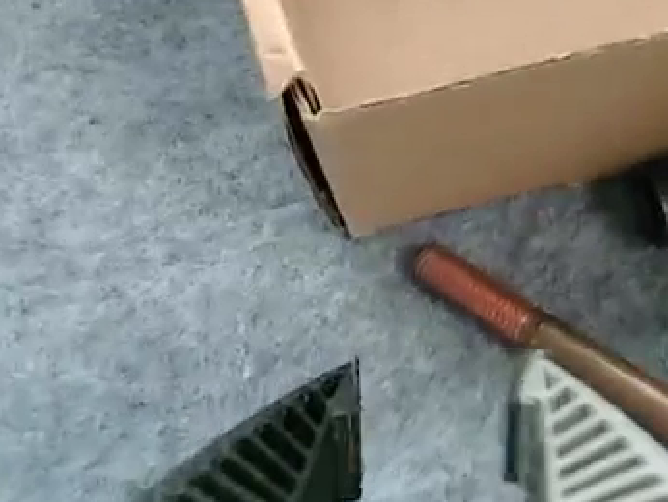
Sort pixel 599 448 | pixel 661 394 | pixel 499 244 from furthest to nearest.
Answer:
pixel 499 244 > pixel 661 394 > pixel 599 448

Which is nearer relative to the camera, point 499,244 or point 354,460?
point 354,460

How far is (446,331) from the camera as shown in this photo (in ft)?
0.603

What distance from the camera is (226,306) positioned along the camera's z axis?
193 millimetres

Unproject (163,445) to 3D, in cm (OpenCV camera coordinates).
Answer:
(-3.6, 4.1, 18.6)

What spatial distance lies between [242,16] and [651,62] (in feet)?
0.360

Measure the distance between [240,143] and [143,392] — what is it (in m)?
0.060

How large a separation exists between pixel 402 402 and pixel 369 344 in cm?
1.4

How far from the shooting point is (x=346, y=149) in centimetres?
14.4

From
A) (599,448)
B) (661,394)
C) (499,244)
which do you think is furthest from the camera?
(499,244)

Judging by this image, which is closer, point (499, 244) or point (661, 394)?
point (661, 394)

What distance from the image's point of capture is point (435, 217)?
0.629ft

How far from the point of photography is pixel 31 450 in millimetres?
190

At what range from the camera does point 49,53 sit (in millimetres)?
220

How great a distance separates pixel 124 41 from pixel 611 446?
0.161m

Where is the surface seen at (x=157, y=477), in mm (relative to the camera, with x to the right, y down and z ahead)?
(-36, 47, 184)

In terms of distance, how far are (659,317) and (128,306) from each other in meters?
0.115

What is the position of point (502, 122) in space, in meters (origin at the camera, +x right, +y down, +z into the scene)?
(0.029, -0.022, 0.148)

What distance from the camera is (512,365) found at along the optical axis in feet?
0.588

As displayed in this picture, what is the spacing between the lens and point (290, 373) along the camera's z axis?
7.33 inches

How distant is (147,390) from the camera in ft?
0.623

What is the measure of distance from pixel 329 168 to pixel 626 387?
0.072m

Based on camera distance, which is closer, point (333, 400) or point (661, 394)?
point (333, 400)
